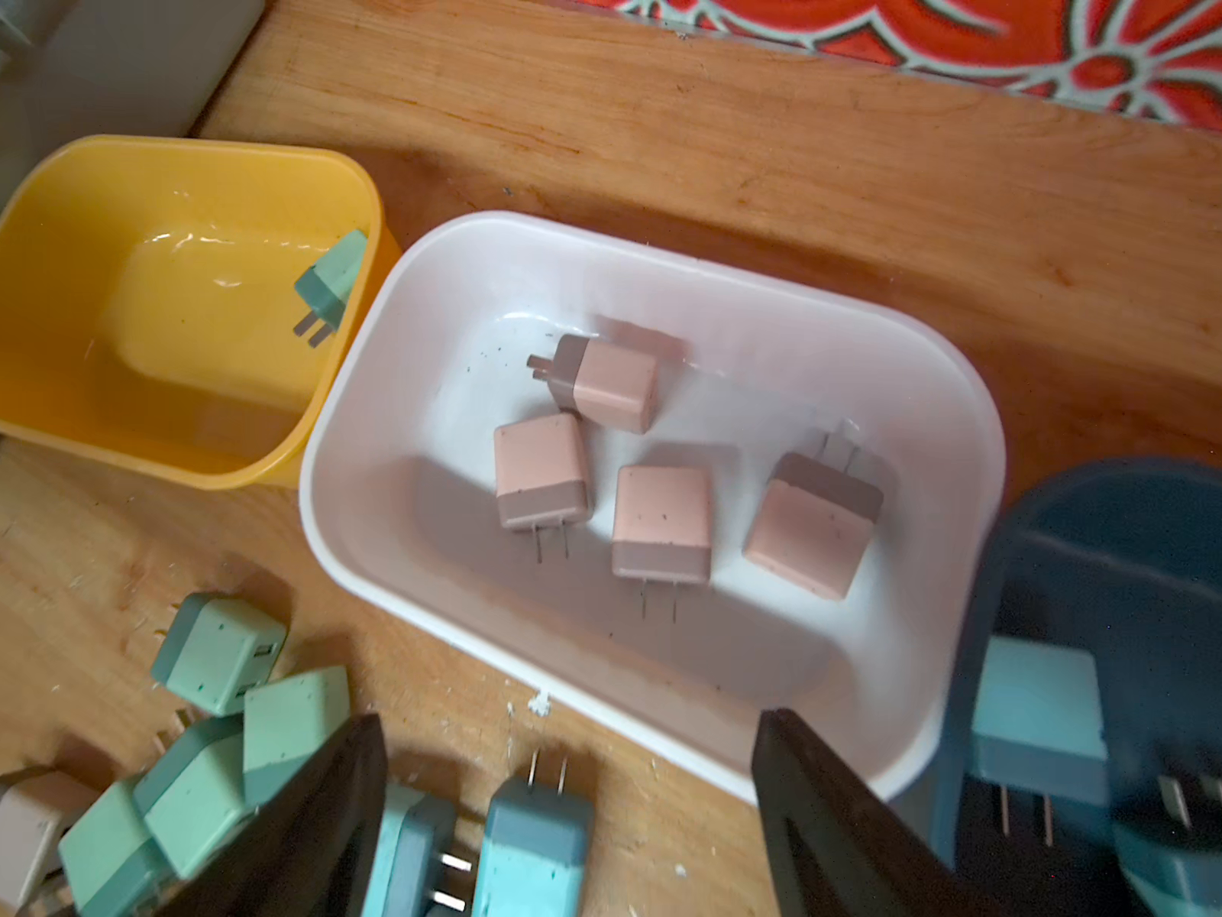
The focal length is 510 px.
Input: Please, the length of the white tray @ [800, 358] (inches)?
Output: about 9.6 in
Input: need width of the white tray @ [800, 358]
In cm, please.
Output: about 16.1 cm
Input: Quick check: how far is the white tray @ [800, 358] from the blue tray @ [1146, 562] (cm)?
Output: about 14.7 cm
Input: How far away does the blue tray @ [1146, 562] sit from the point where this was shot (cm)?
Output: about 19.7 cm
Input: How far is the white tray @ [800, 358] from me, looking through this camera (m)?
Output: about 0.221 m
